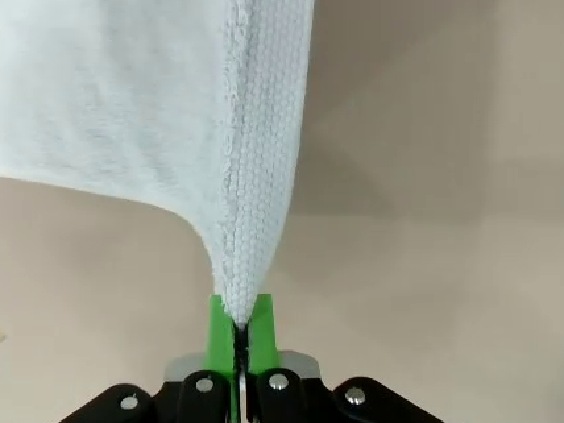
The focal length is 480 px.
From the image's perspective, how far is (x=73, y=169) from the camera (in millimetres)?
266

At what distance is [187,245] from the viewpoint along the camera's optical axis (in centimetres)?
27.6

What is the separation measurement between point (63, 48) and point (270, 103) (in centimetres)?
16.2

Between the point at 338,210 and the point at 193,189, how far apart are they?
0.261ft

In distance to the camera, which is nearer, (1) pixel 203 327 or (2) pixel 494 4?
(2) pixel 494 4

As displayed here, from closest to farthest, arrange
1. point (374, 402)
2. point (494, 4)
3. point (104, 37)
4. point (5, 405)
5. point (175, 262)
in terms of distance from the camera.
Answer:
point (374, 402)
point (494, 4)
point (104, 37)
point (175, 262)
point (5, 405)

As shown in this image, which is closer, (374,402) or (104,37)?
(374,402)

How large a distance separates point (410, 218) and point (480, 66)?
0.282 feet

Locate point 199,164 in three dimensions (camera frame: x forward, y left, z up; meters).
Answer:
(0.253, 0.044, 0.025)

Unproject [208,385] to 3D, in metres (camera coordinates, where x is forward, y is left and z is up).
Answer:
(0.106, 0.017, -0.041)

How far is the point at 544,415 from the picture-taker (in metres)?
0.292

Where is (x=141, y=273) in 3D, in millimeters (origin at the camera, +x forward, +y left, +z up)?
(290, 88, -39)

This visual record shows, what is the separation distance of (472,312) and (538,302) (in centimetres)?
4.2

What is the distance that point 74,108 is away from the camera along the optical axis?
0.249 metres

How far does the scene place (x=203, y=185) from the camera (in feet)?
0.846

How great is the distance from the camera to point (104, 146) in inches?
10.09

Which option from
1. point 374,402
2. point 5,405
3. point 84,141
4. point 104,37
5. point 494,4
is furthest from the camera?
point 5,405

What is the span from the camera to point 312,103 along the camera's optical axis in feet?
0.754

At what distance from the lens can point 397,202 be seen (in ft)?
0.803

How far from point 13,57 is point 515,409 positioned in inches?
15.80

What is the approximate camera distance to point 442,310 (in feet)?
0.879

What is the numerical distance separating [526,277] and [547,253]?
0.019m

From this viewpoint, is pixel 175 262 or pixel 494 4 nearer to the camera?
pixel 494 4
